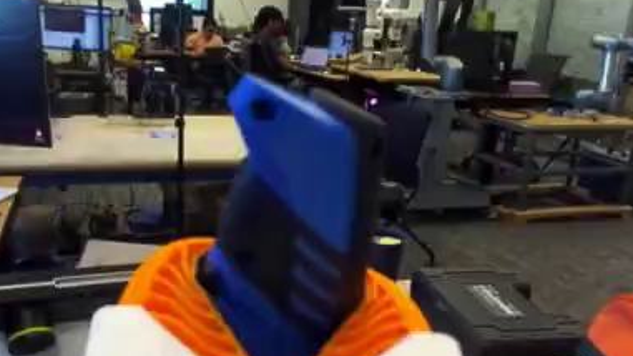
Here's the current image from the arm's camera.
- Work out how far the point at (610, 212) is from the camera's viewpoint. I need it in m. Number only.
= 4.411
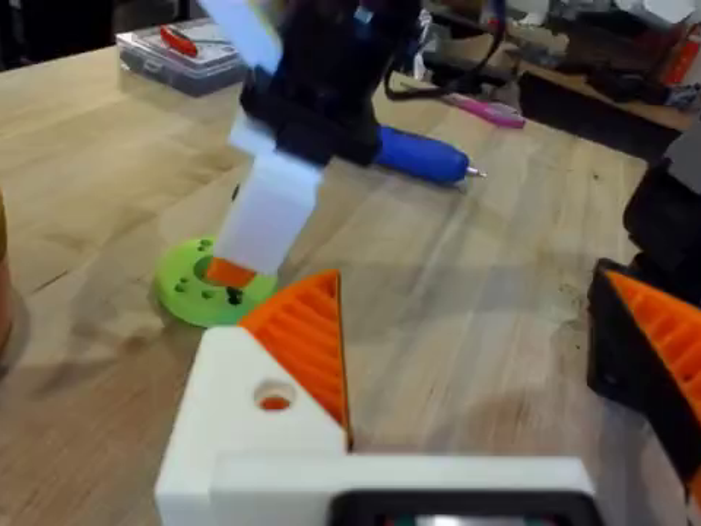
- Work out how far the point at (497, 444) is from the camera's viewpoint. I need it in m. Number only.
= 0.350
